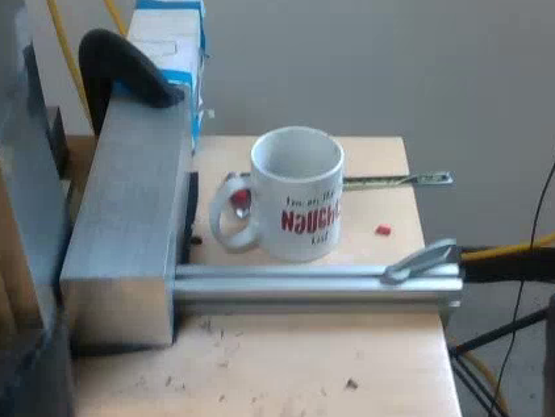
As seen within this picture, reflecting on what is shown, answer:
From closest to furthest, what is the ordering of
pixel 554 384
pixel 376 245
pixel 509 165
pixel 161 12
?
pixel 554 384
pixel 376 245
pixel 161 12
pixel 509 165

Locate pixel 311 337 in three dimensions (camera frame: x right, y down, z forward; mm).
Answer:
(27, 105, 657)

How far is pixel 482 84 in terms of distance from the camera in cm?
141.6

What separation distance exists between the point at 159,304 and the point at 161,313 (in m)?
0.010

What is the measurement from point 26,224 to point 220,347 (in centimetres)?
19.0

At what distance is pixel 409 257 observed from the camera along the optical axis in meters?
0.668

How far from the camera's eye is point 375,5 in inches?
51.55

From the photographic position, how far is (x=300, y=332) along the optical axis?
2.168 ft

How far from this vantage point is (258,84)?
1408 millimetres

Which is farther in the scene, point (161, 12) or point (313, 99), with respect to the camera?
point (313, 99)

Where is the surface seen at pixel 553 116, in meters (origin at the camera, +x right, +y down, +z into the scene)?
(0.504, -0.169, 1.462)

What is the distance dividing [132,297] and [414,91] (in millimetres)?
929

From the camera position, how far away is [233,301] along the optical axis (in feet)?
2.192

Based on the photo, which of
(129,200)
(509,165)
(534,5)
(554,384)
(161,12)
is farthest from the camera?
(509,165)

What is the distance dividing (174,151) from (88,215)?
10.7cm

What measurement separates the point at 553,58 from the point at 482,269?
0.585 meters

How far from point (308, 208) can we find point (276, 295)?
7.9cm

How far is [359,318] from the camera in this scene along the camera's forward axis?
0.672 metres

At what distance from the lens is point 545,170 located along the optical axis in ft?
5.098

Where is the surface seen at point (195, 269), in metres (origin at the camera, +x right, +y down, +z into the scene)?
(-0.069, 0.051, 0.675)

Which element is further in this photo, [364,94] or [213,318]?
[364,94]

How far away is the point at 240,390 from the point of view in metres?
0.615

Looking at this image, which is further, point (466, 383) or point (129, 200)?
point (466, 383)
